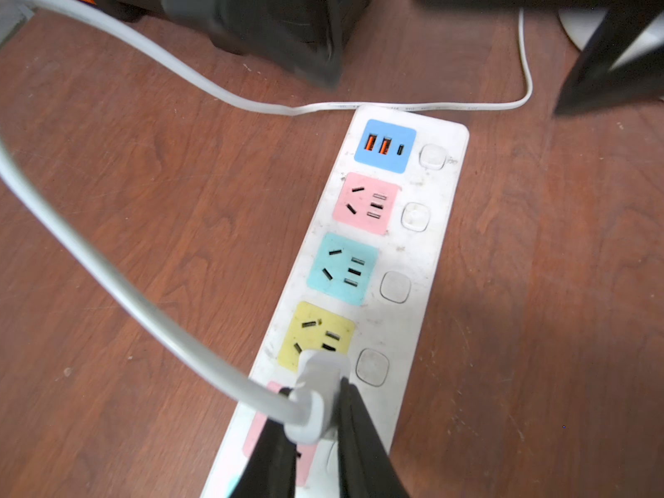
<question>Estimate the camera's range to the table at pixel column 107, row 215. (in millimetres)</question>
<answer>The camera is separated from the table at pixel column 107, row 215 by 222 mm.</answer>
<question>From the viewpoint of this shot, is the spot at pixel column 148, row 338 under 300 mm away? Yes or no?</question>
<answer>yes</answer>
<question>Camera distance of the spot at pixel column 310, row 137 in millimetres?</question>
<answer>The range from the camera to the spot at pixel column 310, row 137 is 230 mm.</answer>
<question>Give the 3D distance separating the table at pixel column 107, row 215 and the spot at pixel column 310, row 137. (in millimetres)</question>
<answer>The segment joining the table at pixel column 107, row 215 and the spot at pixel column 310, row 137 has a length of 176 mm.</answer>
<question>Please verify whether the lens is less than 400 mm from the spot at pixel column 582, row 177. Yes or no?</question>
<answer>yes</answer>
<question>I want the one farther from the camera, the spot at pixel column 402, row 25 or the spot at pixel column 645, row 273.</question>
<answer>Between the spot at pixel column 645, row 273 and the spot at pixel column 402, row 25, the one that lies farther from the camera is the spot at pixel column 402, row 25.</answer>
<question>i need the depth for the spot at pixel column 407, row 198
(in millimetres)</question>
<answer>Relative to the camera, the spot at pixel column 407, row 198 sits at a depth of 203 mm.</answer>
